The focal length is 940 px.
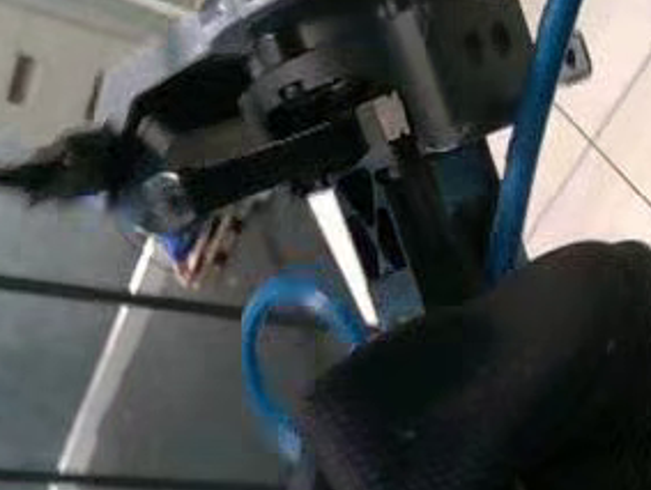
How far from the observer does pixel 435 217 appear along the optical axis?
0.562 ft

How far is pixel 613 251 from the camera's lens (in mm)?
98

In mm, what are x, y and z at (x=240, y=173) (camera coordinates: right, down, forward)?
(-15, -12, 165)

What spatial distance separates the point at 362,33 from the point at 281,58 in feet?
0.05

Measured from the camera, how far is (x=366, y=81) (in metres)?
0.17

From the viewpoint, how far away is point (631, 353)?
9.3cm

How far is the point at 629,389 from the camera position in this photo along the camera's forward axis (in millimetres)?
93

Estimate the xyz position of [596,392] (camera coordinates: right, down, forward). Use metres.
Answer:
(0.025, 0.014, 0.086)

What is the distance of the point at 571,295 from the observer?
9.3 centimetres

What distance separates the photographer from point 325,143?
169 mm

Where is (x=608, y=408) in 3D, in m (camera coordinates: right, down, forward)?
(0.028, 0.016, 0.090)

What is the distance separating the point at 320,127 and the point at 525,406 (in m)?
0.10

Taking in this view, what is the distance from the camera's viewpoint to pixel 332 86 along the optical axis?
172 mm

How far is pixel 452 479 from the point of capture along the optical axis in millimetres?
72
